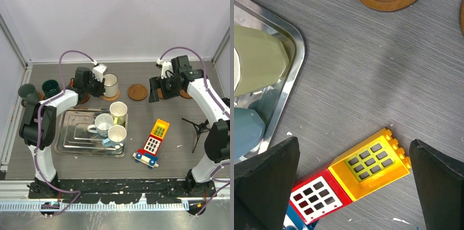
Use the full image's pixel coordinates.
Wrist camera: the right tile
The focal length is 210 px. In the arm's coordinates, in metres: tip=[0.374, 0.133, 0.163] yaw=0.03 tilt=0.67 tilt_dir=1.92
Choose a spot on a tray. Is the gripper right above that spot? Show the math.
Tray: at (296, 48)
Spot straight below the gripper: (381, 105)
Offset right in the image ≈ -0.125 m
Offset up in the image ≈ 0.080 m
Image right, in the arm's axes = (cos(yaw), sin(yaw)) = (cos(0.03), sin(0.03)) = (1.000, 0.030)
Image up, in the arm's axes = (-sin(yaw), cos(yaw)) = (-0.030, 1.000)
Move = offset right × image right + offset up × image up = -0.125 × (1.000, 0.030) + 0.080 × (-0.030, 1.000) = (-0.127, 0.076) m
Target = tip + move = (0.374, 0.133) + (-0.127, 0.076) = (0.247, 0.209) m
Length of the move = √((-0.127)² + 0.076²) = 0.148 m
Lined up (within 0.02 m)? 0.148 ≥ 0.02, so no
